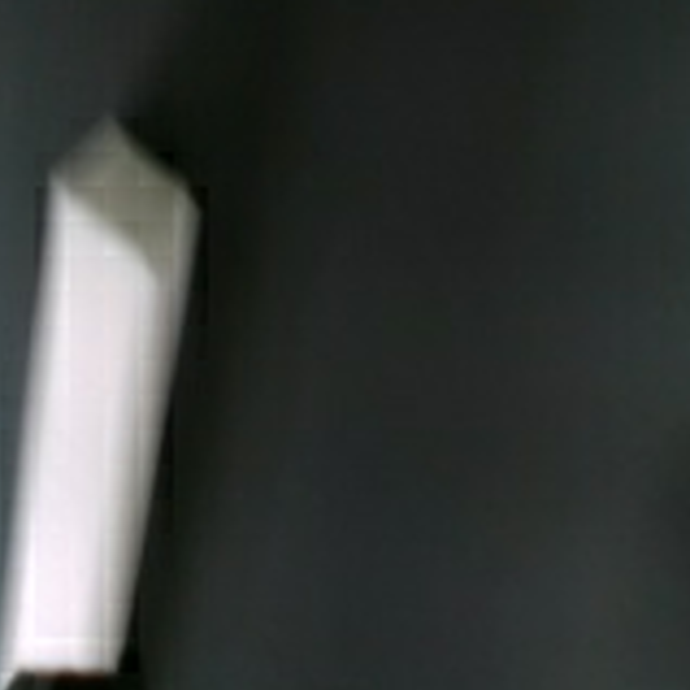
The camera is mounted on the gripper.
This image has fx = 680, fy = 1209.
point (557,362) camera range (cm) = 17.7
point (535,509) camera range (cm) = 18.7
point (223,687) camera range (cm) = 21.2
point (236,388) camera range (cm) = 18.9
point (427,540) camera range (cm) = 19.3
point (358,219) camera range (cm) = 17.5
